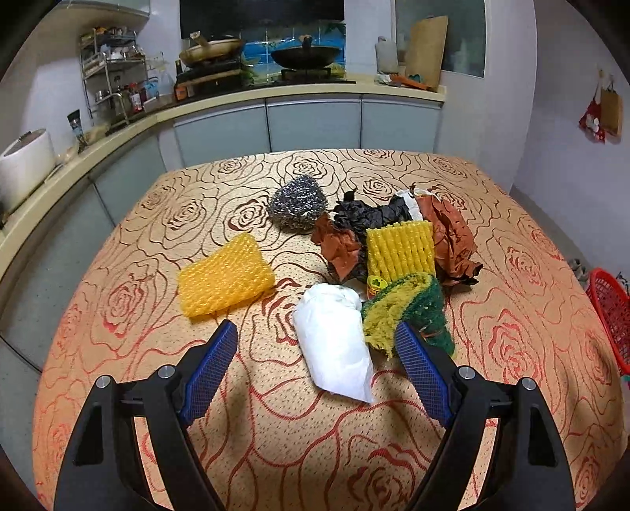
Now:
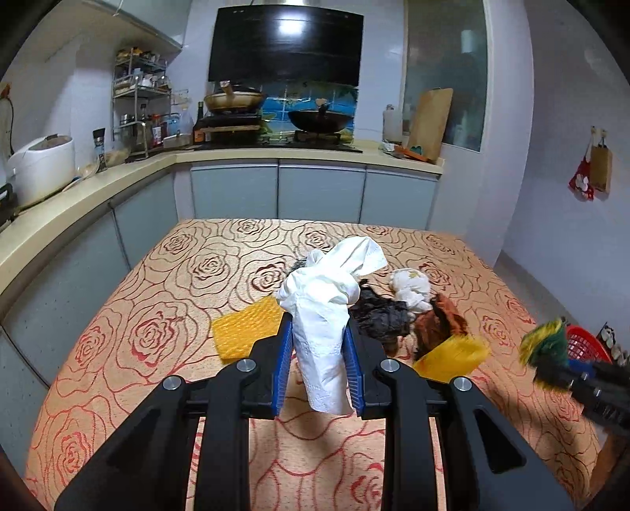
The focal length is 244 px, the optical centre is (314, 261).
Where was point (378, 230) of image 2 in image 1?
[377, 154]
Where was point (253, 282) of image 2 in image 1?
[230, 222]
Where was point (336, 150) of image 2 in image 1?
[327, 83]
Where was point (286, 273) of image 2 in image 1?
[268, 207]
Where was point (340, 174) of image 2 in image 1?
[333, 106]
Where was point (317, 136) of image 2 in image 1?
[306, 73]
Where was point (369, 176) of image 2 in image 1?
[365, 105]
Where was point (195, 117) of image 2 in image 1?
[175, 76]
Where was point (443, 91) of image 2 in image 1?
[437, 19]
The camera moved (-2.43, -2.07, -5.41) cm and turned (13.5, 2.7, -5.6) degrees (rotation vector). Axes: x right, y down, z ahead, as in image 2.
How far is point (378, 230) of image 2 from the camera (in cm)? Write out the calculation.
In image 1: (377, 154)
Lens distortion: too large to triangulate
Depth ≈ 49.2 cm
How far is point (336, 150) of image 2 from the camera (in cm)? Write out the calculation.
In image 1: (327, 83)
Lens distortion: too large to triangulate
Depth ≈ 92.6 cm
